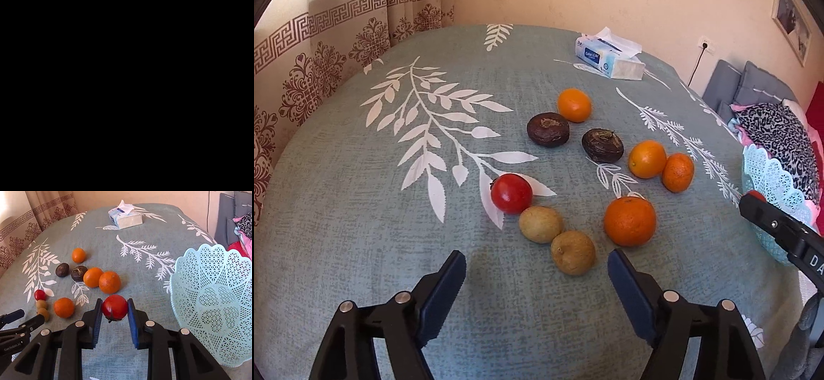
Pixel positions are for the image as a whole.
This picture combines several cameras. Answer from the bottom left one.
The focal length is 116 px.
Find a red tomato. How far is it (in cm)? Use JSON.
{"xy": [115, 307], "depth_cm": 10.7}
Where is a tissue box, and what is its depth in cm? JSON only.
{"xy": [125, 217], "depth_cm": 35.4}
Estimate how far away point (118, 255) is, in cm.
28.3
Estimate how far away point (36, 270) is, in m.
0.320
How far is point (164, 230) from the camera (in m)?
0.331
